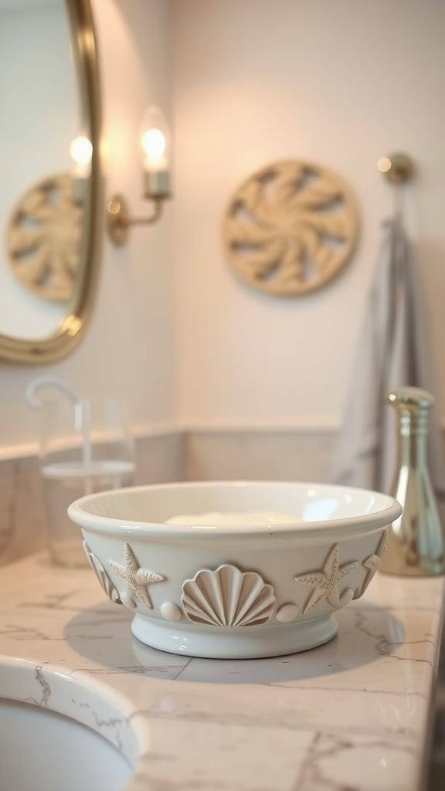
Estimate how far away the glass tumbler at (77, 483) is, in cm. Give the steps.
Edge pixels: (81, 402), (86, 567)
Real size ≈ 22.9 cm
Size in the image = √((86 − 81)² + (567 − 402)²) = 165 px
Focal length ≈ 760 px
Depth = focal length × real size / size in the image = 760 × 22.9 / 165 = 105.5 cm
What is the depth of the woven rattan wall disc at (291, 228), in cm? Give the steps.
Edge pixels: (223, 228), (359, 228)
Real size ≈ 27.7 cm
Size in the image = 359 − 223 = 136 px
Depth = focal length × real size / size in the image = 760 × 27.7 / 136 = 154.8 cm
